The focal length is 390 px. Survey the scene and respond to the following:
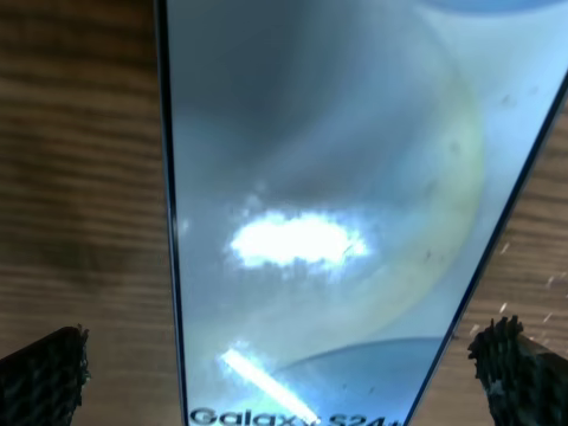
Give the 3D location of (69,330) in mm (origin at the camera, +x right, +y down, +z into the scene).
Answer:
(-51, 28, 90)

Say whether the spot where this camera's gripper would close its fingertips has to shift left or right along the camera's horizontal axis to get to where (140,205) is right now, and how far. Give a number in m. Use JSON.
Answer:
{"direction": "left", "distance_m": 0.031}

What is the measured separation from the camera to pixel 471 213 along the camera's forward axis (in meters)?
0.090

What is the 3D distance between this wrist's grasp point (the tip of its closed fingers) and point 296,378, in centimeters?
2.8

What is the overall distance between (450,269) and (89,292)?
0.321ft

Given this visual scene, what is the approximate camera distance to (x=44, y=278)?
0.339 feet

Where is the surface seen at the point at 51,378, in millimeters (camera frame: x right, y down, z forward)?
(-51, 36, 81)

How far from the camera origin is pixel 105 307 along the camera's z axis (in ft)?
0.360

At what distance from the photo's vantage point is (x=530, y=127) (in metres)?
0.079

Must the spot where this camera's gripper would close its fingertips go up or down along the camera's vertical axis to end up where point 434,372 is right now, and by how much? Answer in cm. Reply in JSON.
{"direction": "down", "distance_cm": 2.0}

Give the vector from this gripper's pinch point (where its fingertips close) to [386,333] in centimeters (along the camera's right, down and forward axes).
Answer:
(3.3, 0.0, 1.3)

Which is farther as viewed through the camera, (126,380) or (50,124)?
(126,380)

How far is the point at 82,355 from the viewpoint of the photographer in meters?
0.094

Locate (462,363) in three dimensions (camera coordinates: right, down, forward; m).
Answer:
(0.059, 0.050, 0.129)

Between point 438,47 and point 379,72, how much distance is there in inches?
0.43

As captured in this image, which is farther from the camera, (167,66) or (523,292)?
(523,292)

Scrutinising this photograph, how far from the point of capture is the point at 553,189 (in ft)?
0.311

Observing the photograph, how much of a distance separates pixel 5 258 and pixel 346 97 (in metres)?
0.096

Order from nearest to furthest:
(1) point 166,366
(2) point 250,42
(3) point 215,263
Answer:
1. (2) point 250,42
2. (3) point 215,263
3. (1) point 166,366

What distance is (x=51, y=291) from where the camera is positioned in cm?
10.6

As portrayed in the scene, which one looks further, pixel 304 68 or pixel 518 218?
pixel 518 218

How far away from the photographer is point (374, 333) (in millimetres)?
108

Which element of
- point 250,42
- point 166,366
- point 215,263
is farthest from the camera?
point 166,366

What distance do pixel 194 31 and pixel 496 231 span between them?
0.081 metres

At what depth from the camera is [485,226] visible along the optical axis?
9.2cm
